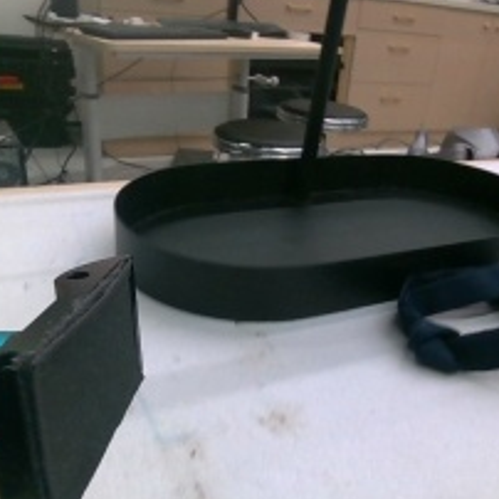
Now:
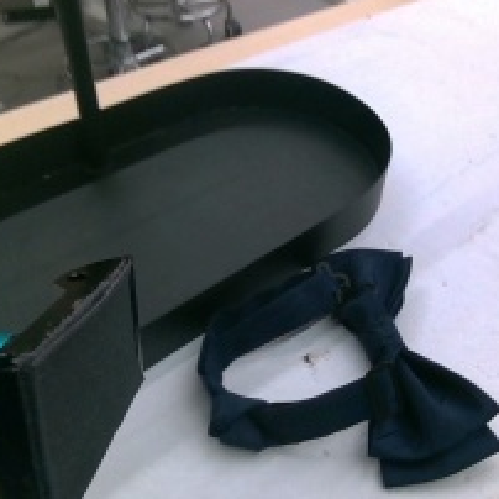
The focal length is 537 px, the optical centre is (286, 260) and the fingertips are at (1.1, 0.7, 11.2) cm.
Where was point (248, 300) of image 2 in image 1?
[436, 274]
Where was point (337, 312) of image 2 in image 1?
out of view
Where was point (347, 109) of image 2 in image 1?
out of view
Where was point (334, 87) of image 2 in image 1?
out of view
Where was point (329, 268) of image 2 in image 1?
out of view
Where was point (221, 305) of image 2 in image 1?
[410, 273]
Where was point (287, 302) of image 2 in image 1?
[474, 279]
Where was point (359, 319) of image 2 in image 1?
out of view
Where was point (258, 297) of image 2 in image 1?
[445, 274]
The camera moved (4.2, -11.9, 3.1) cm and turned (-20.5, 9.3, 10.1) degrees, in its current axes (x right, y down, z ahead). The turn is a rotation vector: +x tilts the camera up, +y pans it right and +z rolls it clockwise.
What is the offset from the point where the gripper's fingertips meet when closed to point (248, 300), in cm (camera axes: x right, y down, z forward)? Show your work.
Same point in image 1: (436, 274)
Lens distortion: small
With the camera's turn undone = (436, 274) rotated by (20.5, -9.3, -10.1) degrees = (334, 58)
Shift in y = 58 - 300 = -242 px
Pixels from centre = 58 - 260 = -202 px
Depth = (focal length * move down - pixels from centre * move ahead) / shift = (537 * (-11.9) - (-202) * 3.1) / (-242) = (-6390.3 - (-626.2)) / (-242) = -5764.1 / (-242) = 23.8 cm
Right of the camera = (x - centre x) * depth / focal length = (248 - 286) * 23.8 / 537 = -1.7 cm
Down from the camera = (y - centre y) * depth / focal length = (300 - 260) * 23.8 / 537 = 1.8 cm
From the fingertips = (right, down, depth) - fingertips = (-1.7, 1.8, 23.8) - (1.1, 0.7, 11.2) = (-2.8, 1.1, 12.6) cm
Between the fingers? no
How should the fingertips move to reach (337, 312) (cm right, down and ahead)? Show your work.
Same point in image 1: out of view, so can't triangulate
Depth: about 24.6 cm
Right of the camera = (x - centre x) * depth / focal length = (337 - 286) * 24.6 / 537 = 2.3 cm
Down from the camera = (y - centre y) * depth / focal length = (312 - 260) * 24.6 / 537 = 2.4 cm
From the fingertips = (right, down, depth) - fingertips = (2.3, 2.4, 24.6) - (1.1, 0.7, 11.2) = (1.2, 1.7, 13.4) cm
Between the fingers? no
